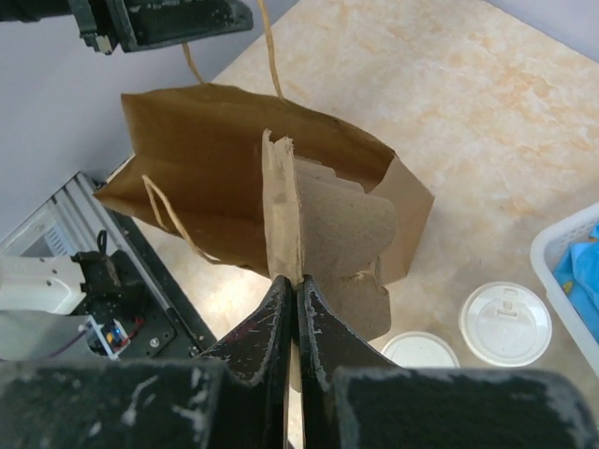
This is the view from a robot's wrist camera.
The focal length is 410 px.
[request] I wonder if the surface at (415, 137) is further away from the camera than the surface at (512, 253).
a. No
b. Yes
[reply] b
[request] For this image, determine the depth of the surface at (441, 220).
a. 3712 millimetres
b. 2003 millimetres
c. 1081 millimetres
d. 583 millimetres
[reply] d
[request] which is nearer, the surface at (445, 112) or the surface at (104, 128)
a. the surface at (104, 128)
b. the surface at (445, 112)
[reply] b
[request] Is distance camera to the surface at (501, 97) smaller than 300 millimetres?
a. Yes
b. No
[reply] b
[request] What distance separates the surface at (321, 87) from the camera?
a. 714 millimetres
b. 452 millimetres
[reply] a
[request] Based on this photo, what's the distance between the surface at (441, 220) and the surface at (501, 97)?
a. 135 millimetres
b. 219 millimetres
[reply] b
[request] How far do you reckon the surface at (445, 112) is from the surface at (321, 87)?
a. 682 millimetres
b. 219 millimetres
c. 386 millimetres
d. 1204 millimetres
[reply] b
